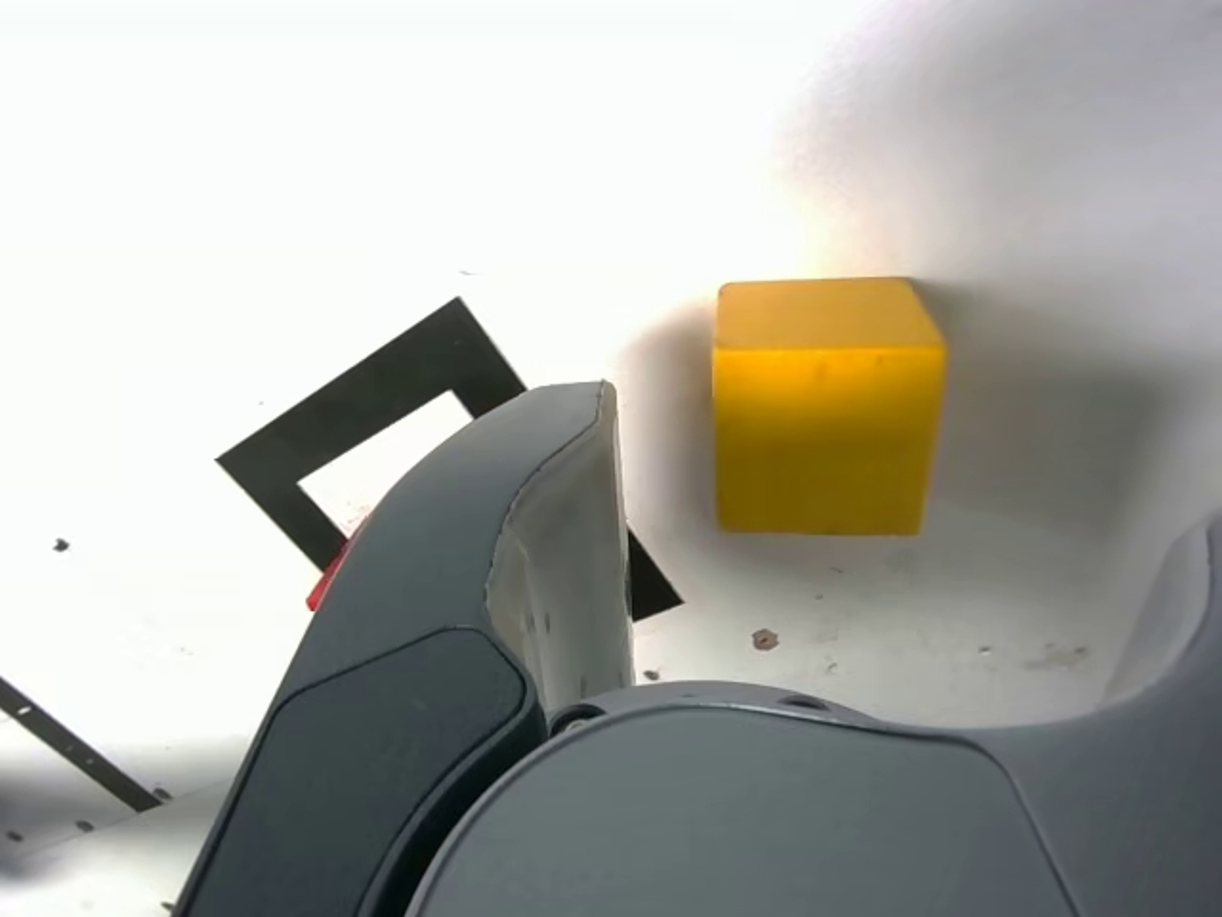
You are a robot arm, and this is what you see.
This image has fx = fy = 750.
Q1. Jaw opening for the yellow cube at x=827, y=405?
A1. It's about 4.0 centimetres across.

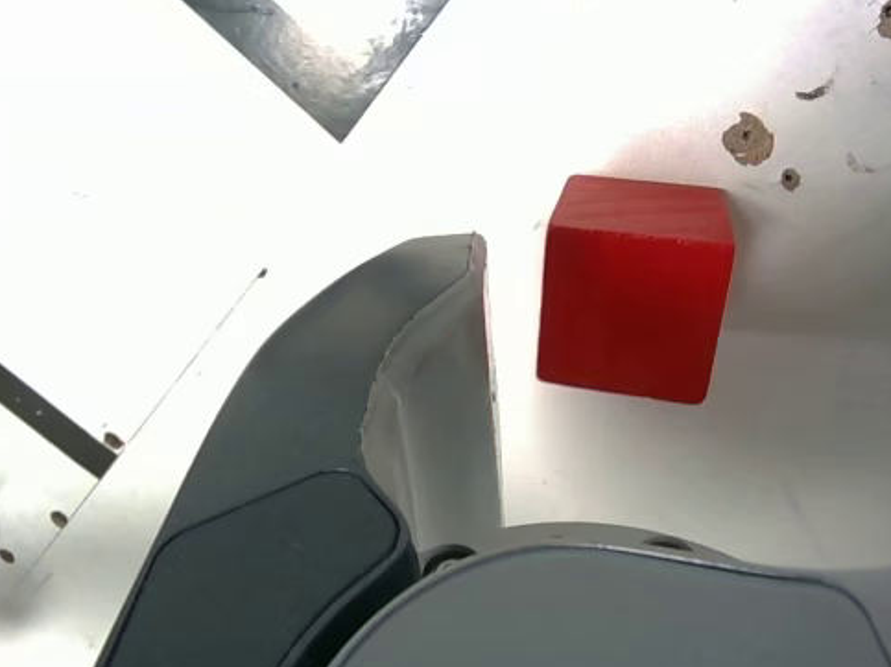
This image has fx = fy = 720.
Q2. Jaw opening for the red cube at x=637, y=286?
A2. It's about 3.9 centimetres across.

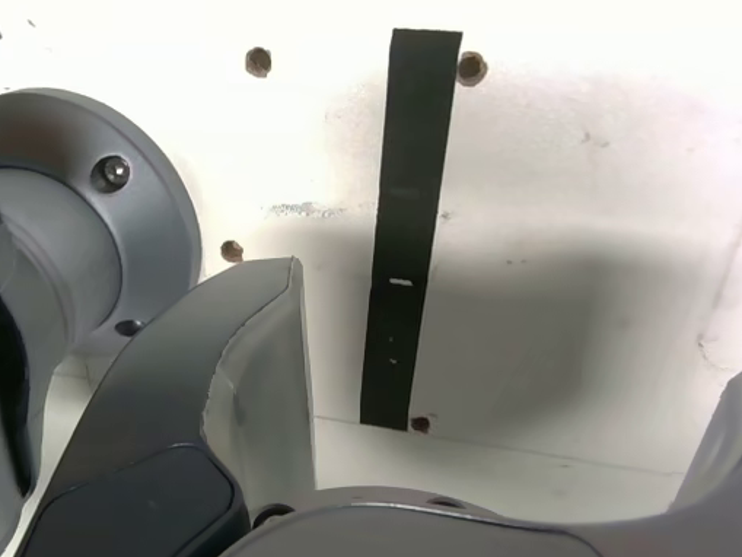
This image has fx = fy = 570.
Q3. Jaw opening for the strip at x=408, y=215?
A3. It's about 2.0 centimetres across.

